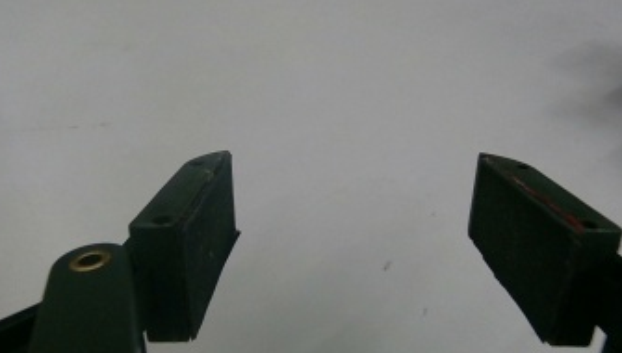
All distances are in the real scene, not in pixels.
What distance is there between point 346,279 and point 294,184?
51mm

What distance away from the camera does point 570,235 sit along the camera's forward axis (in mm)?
68

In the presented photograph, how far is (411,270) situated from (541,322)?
0.088 meters

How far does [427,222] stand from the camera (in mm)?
181

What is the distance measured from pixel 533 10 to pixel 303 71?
0.712 ft

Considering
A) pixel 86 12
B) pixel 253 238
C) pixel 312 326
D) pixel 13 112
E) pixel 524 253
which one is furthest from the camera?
pixel 86 12

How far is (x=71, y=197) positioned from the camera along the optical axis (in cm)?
17.3

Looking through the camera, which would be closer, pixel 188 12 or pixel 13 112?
pixel 13 112

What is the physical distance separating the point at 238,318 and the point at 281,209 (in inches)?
1.97

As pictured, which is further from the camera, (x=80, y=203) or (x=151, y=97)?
(x=151, y=97)

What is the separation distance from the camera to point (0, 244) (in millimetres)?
157

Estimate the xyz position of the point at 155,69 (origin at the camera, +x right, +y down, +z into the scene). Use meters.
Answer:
(-0.091, -0.062, 0.233)

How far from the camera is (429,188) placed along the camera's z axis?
0.193 metres

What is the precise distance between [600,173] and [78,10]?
1.092 feet

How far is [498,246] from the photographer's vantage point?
0.294 ft

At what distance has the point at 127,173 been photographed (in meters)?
0.184

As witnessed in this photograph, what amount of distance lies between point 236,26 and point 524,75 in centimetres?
19.5

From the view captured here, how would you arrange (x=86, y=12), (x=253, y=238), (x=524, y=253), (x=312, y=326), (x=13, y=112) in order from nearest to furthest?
(x=524, y=253), (x=312, y=326), (x=253, y=238), (x=13, y=112), (x=86, y=12)

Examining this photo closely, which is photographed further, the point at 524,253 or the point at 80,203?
the point at 80,203

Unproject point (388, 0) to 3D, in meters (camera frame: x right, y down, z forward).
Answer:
(0.062, -0.139, 0.313)

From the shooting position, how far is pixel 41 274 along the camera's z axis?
0.151m

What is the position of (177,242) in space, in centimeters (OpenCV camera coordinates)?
(-2.3, 1.1, 7.0)

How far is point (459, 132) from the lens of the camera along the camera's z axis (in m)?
0.220
